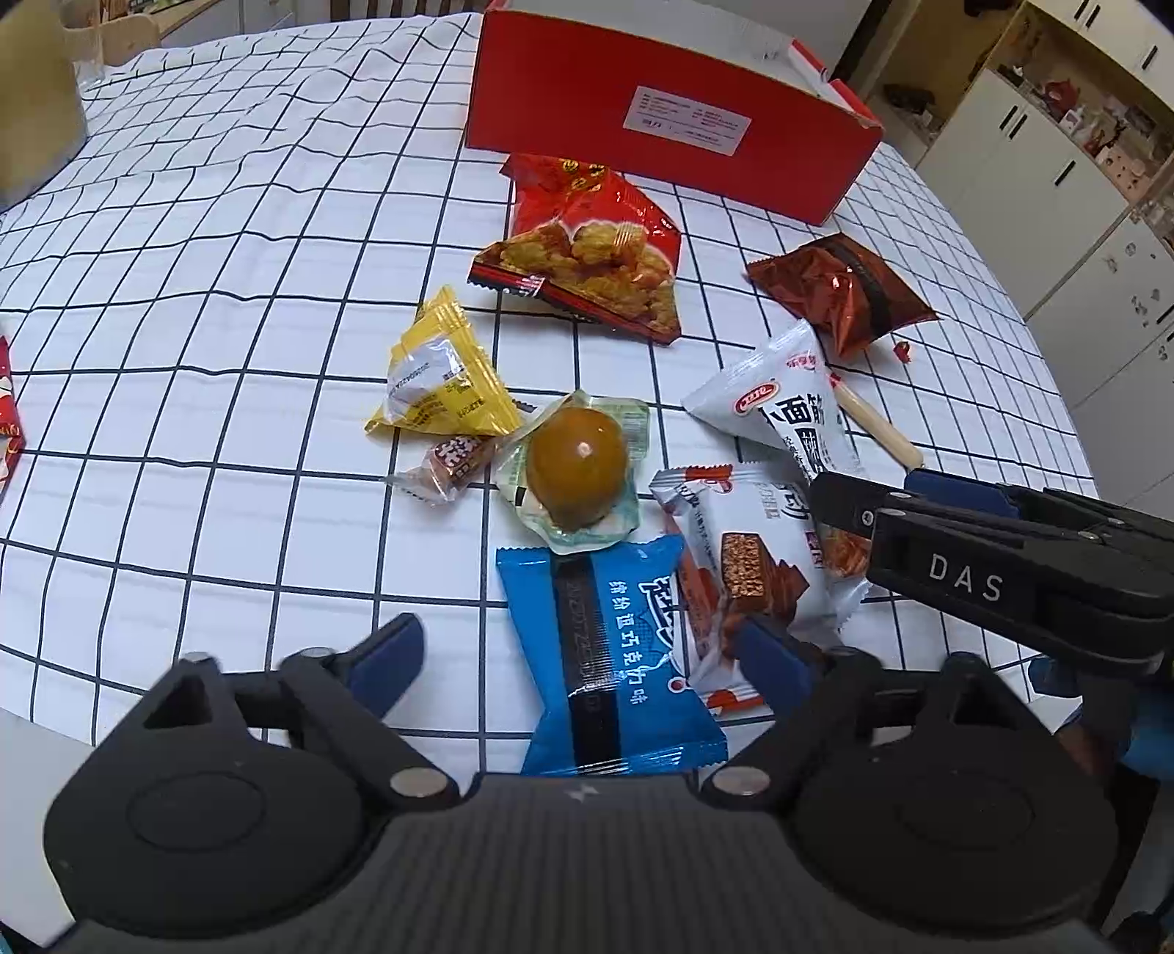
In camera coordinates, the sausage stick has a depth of 11 inches.
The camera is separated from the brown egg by 8 inches.
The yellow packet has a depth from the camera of 7 inches.
